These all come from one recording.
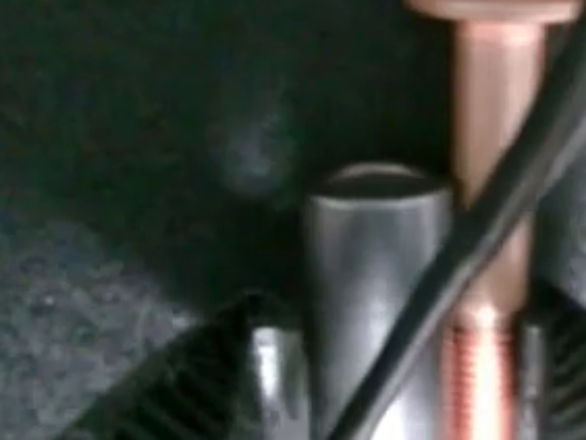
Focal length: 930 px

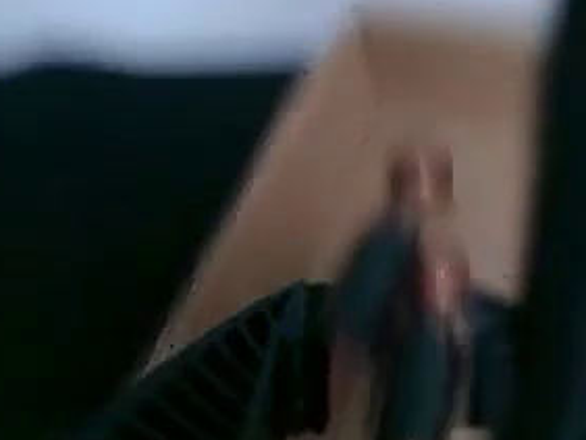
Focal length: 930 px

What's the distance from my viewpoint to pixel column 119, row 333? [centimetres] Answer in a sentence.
As far as I can tell, pixel column 119, row 333 is 29.7 centimeters from the camera.
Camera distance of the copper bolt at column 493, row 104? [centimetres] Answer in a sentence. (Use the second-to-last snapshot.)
The distance from the camera to the copper bolt at column 493, row 104 is 11.1 centimeters.
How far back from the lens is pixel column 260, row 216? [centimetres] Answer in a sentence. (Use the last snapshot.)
The estimated depth of pixel column 260, row 216 from the camera is 26.4 centimeters.
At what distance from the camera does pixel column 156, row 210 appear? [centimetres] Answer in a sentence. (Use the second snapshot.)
Relative to the camera, pixel column 156, row 210 sits at a depth of 32.2 centimeters.
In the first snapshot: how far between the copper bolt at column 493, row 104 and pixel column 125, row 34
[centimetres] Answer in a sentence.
A straight line from the copper bolt at column 493, row 104 to pixel column 125, row 34 would be 4.7 centimeters long.
